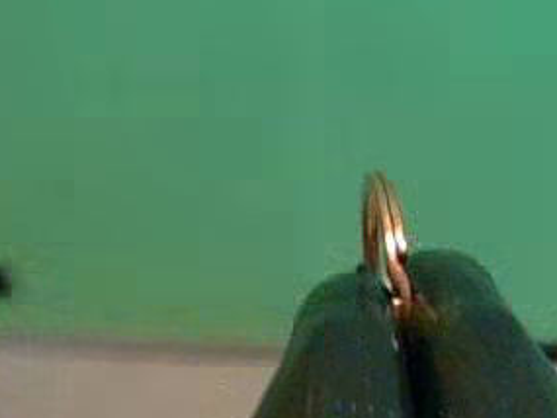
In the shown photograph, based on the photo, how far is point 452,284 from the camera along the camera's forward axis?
3.13 inches

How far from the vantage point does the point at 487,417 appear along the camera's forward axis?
62 mm

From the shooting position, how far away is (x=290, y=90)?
27.3 cm

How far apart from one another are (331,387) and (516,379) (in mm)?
16

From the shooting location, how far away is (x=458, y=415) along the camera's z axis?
0.064m

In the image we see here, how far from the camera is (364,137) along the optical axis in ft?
0.912

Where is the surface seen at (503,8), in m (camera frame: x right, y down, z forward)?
(0.071, -0.063, 0.248)

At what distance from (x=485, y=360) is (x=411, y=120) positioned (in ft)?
0.692

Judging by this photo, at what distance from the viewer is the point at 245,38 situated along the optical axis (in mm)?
266

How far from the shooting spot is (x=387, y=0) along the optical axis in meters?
0.252

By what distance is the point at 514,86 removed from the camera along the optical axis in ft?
0.855

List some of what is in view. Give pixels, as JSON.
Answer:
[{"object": "thin gold key ring", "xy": [382, 229]}]

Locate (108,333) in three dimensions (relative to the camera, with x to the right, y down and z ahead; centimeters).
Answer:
(-7.2, 5.3, 34.7)
